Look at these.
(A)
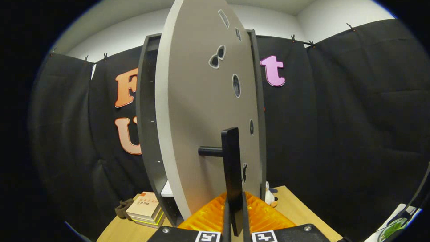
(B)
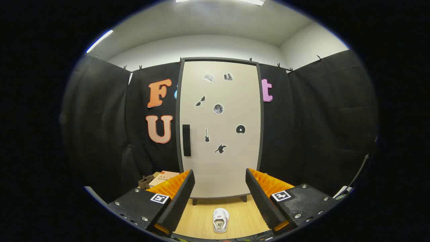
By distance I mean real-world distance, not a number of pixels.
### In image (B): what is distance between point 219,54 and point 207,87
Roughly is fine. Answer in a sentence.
A string stretched from point 219,54 to point 207,87 would measure 42 in.

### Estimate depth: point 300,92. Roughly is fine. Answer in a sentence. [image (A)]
The distance from the camera to point 300,92 is 35 in.

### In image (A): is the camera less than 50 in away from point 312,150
yes

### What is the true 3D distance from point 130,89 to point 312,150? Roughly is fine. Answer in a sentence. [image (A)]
From point 130,89 to point 312,150 it is 56 in.

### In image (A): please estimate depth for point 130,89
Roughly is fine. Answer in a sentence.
In camera coordinates, point 130,89 has a depth of 36 in.

